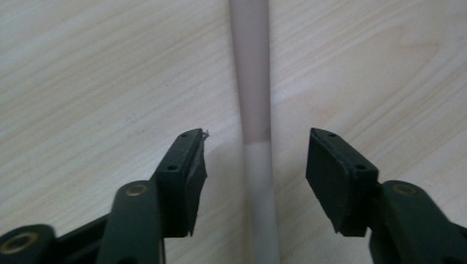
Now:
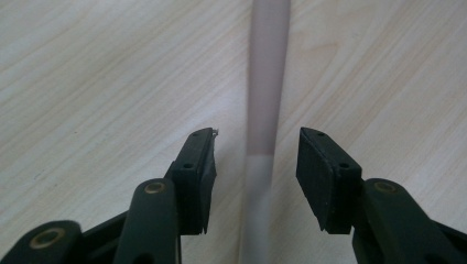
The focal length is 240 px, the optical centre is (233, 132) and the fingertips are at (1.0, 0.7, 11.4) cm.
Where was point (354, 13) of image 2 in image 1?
[463, 15]
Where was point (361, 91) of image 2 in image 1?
[456, 98]
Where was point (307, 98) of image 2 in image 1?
[397, 94]
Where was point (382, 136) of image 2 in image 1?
out of view
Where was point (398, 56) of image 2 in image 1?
out of view
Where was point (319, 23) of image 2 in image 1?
[423, 20]
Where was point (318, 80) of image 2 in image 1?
[411, 79]
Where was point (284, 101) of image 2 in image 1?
[370, 94]
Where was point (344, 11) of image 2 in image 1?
[452, 11]
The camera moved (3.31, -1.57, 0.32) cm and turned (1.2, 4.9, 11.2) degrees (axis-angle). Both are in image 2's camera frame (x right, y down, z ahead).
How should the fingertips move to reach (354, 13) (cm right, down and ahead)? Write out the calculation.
Match in image 1: (463, 15)
Lens distortion: small
Corrected for the turn = (463, 15) rotated by (-1.2, -4.9, -11.2) degrees = (401, -8)
Shift in x = 401 - 354 = 47 px
Pixels from centre = 401 - 233 = 168 px
Depth = (focal length × move right - pixels from centre × move ahead) / shift = (240 × 3.31 - 168 × 0.32) / 47 = (794.4 - 53.76) / 47 = 740.64 / 47 = 15.8 cm
Right of the camera = (x - centre x) × depth / focal length = (354 - 233) × 15.8 / 240 = 8.0 cm
Down from the camera = (y - centre y) × depth / focal length = (13 - 132) × 15.8 / 240 = -7.8 cm
From the fingertips = (right, down, depth) - fingertips = (8.0, -7.8, 15.8) - (1.0, 0.7, 11.4) = (7.0, -8.5, 4.4) cm
Between the fingers? no
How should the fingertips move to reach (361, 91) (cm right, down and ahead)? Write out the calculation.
Match in image 1: (456, 98)
Lens distortion: small
Corrected for the turn = (456, 98) rotated by (-1.2, -4.9, -11.2) degrees = (410, 68)
Shift in x = 410 - 361 = 49 px
Pixels from centre = 410 - 233 = 177 px
Depth = (focal length × move right - pixels from centre × move ahead) / shift = (240 × 3.31 - 177 × 0.32) / 49 = (794.4 - 56.64) / 49 = 737.76 / 49 = 15.1 cm
Right of the camera = (x - centre x) × depth / focal length = (361 - 233) × 15.1 / 240 = 8.1 cm
Down from the camera = (y - centre y) × depth / focal length = (91 - 132) × 15.1 / 240 = -2.6 cm
From the fingertips = (right, down, depth) - fingertips = (8.1, -2.6, 15.1) - (1.0, 0.7, 11.4) = (7.1, -3.3, 3.7) cm
Between the fingers? no
